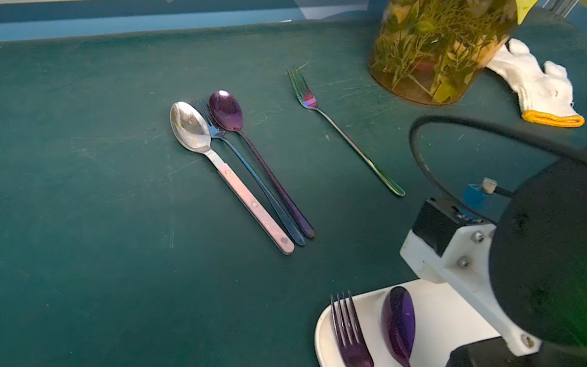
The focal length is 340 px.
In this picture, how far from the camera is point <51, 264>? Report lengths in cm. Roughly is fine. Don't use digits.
Twenty-seven centimetres.
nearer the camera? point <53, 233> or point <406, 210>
Point <53, 233>.
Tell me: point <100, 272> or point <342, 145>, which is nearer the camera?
Point <100, 272>.
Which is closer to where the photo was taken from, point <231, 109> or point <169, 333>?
Point <169, 333>.
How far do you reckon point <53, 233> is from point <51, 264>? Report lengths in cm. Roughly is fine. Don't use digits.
Three centimetres.
